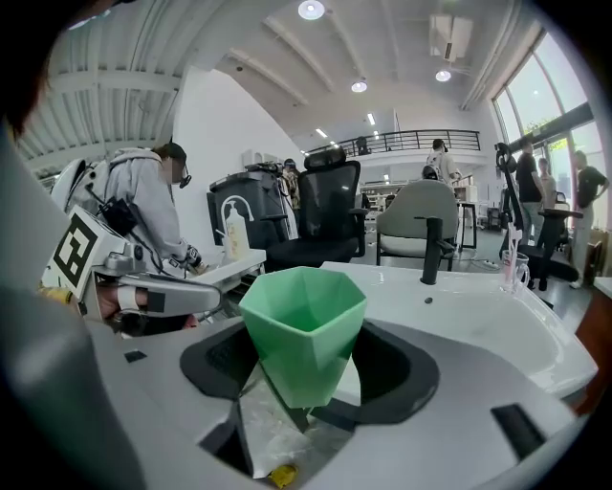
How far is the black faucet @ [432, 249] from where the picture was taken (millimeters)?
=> 300 mm or so.
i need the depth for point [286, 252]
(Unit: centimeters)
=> 79 cm or so.
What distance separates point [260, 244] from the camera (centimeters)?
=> I'd say 108 cm.
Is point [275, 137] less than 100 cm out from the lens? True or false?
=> False.
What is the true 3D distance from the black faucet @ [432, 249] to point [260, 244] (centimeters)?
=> Close to 104 cm.
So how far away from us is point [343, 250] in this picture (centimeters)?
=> About 70 cm.
